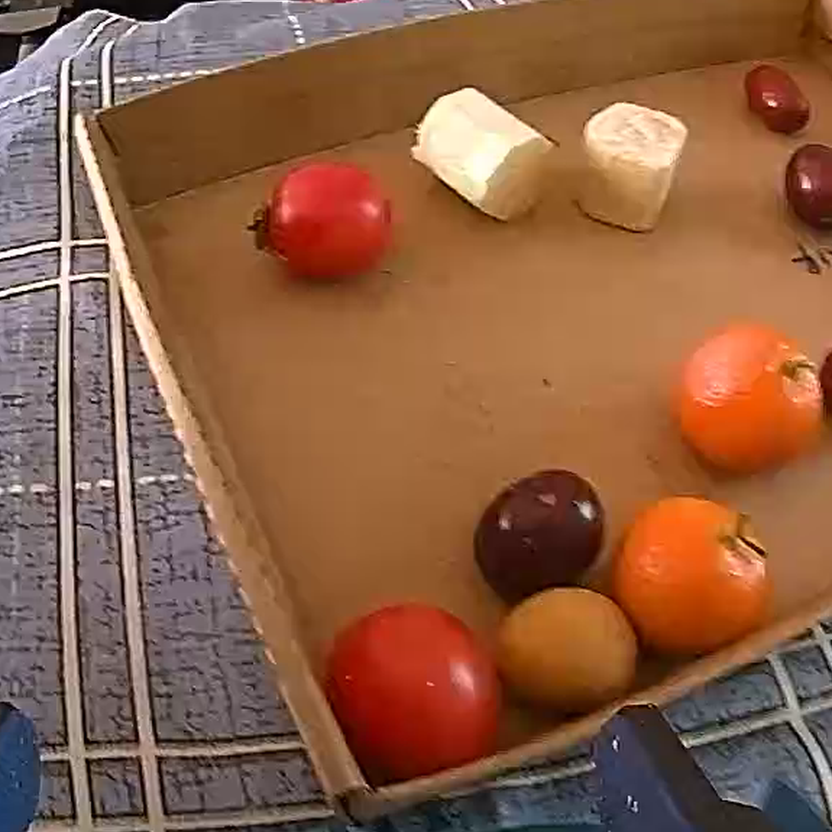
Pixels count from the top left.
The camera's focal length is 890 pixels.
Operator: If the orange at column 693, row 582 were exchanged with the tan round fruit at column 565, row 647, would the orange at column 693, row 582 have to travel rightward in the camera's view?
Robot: no
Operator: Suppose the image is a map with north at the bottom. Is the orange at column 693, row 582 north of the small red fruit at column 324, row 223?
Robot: yes
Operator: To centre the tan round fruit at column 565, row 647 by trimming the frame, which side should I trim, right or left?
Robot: left
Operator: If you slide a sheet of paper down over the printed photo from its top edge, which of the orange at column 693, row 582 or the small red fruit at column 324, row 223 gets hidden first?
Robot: the small red fruit
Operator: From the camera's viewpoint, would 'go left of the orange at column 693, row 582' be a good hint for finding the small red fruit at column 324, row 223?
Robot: yes
